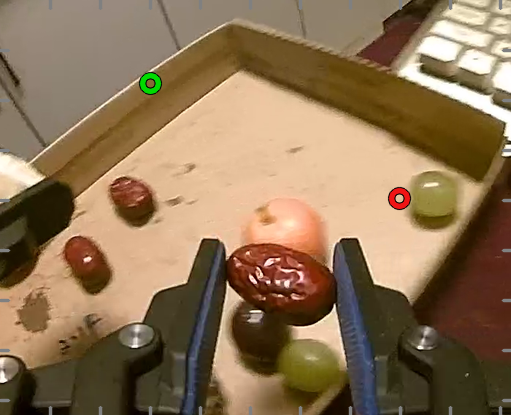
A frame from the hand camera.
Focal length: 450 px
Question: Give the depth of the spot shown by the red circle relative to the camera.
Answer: approximately 21.6 cm

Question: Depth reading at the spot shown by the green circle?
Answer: approximately 27.4 cm

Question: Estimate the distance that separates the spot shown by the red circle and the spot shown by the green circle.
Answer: approximately 16.8 cm

